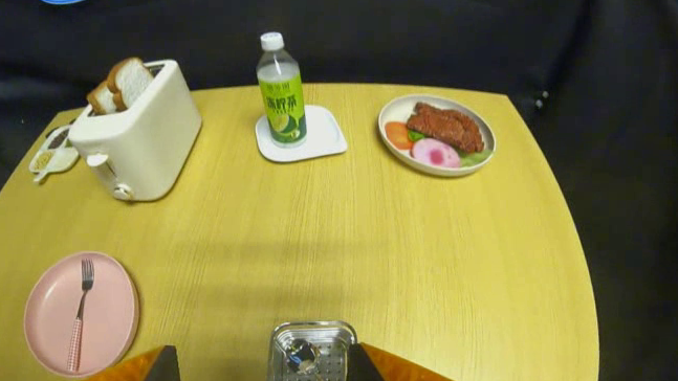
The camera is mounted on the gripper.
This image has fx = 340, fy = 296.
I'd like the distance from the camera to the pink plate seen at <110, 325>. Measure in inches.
about 13 inches
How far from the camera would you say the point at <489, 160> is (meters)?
about 0.53 meters
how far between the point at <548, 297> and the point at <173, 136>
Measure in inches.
about 24 inches
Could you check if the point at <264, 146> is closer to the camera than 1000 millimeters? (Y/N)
Y
